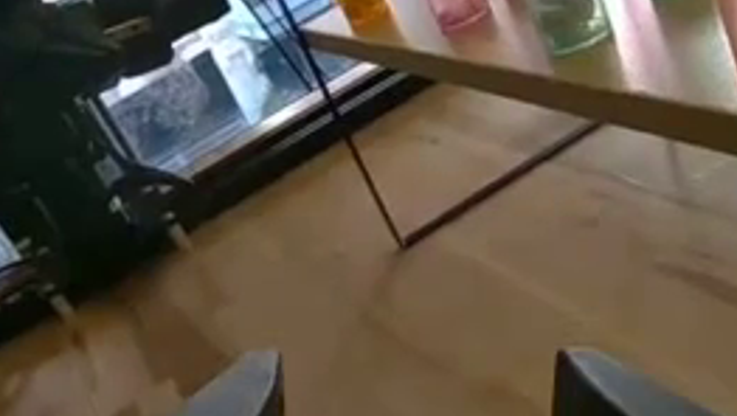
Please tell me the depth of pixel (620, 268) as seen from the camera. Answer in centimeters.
I'd say 45cm.
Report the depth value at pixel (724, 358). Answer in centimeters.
I'd estimate 36cm.
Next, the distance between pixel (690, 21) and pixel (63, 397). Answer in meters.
approx 0.46m
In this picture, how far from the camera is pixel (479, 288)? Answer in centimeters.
It's 49cm away.
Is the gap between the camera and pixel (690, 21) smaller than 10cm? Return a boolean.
False
